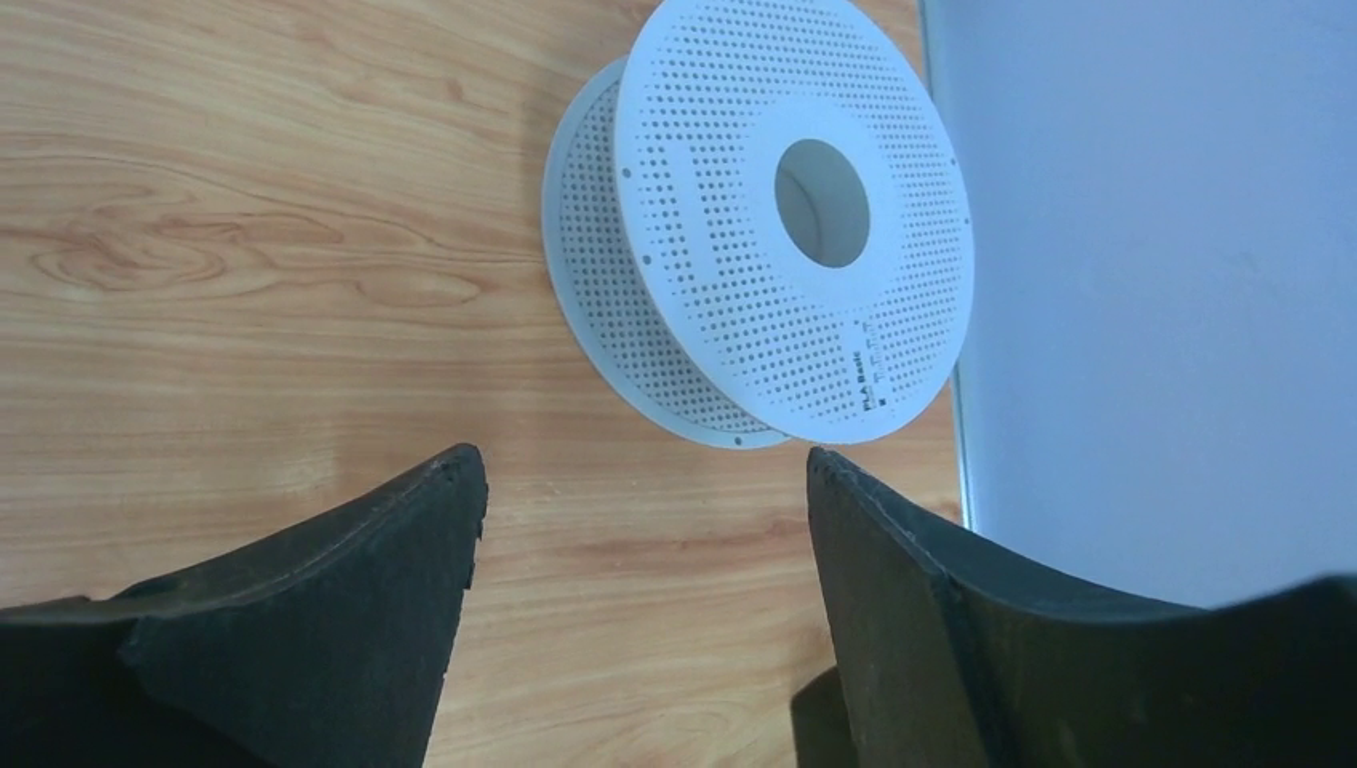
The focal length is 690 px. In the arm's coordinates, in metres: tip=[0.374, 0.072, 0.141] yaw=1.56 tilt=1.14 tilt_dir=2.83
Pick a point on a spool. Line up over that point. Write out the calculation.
Spool: at (756, 212)
Going straight down, the gripper lands at: (471, 480)
Gap right in the image: about 0.083 m
Gap up in the image: about 0.100 m
Image right, in the arm's axes = (cos(yaw), sin(yaw)) = (cos(1.56), sin(1.56)) = (0.011, 1.000)
Image up, in the arm's axes = (-sin(yaw), cos(yaw)) = (-1.000, 0.011)
Move = gap right * image right + gap up * image up = 0.083 * (0.011, 1.000) + 0.100 * (-1.000, 0.011) = (-0.099, 0.084) m
Goal = tip + move = (0.374, 0.072) + (-0.099, 0.084) = (0.275, 0.156) m
Length of the move = sqrt((-0.099)^2 + 0.084^2) = 0.130 m
Lined up to begin with (within 0.02 m)? 0.130 >= 0.02, so no
